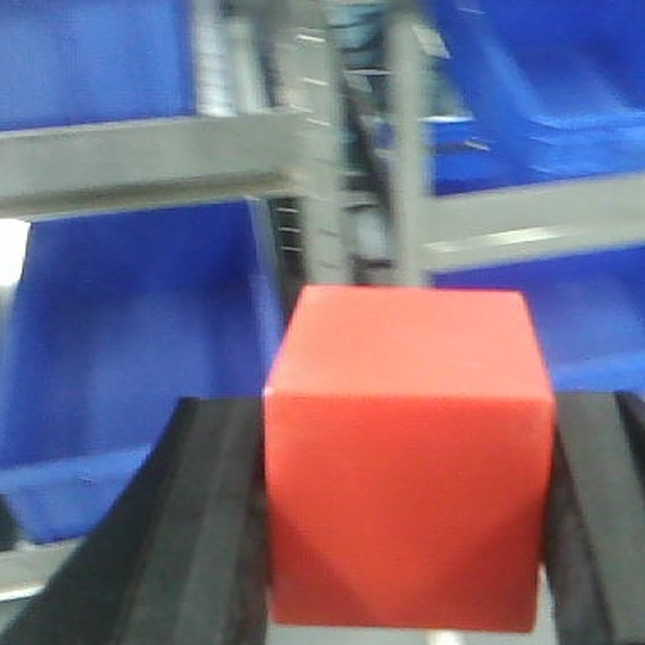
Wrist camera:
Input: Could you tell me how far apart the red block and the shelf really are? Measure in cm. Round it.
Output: about 75 cm
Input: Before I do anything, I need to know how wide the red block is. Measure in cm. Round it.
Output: about 3 cm
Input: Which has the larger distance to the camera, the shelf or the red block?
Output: the shelf
